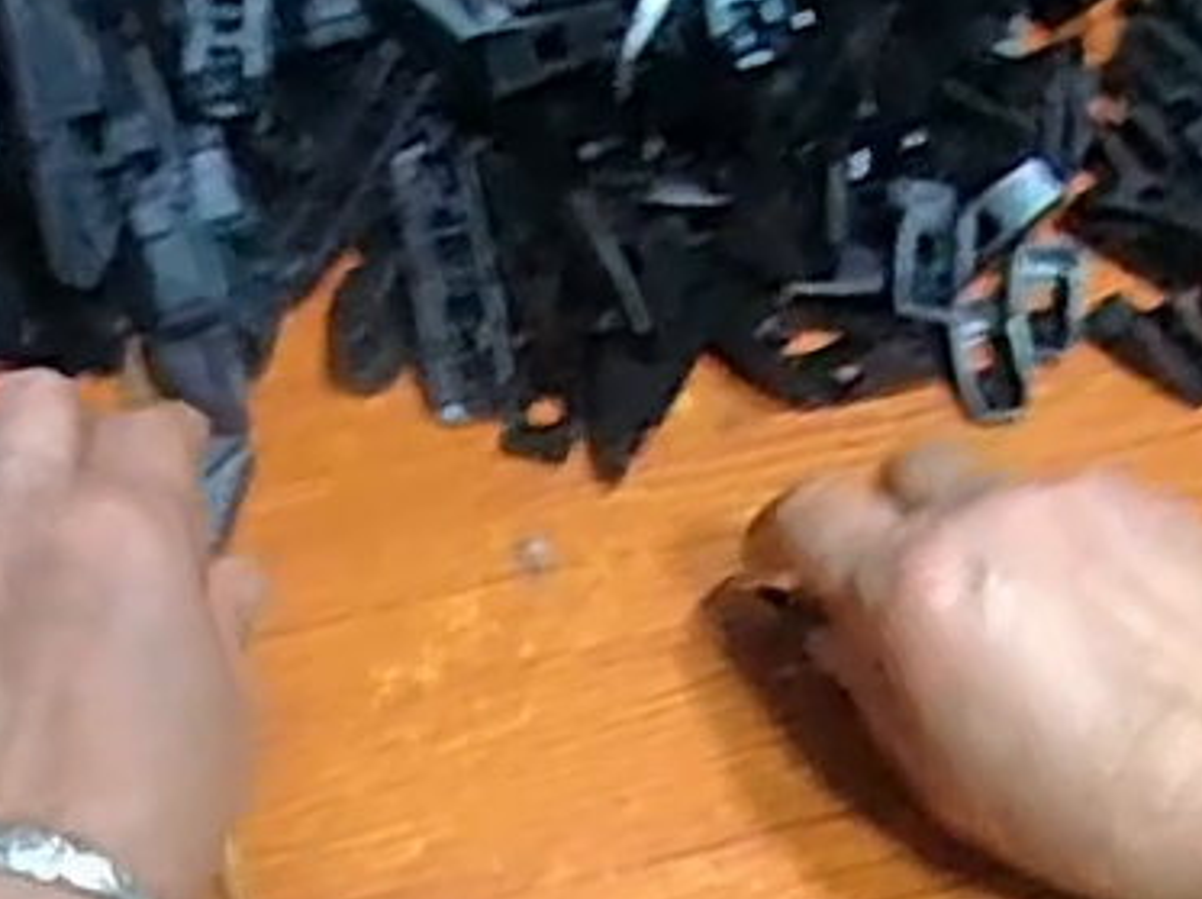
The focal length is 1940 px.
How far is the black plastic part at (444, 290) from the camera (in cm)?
50.5
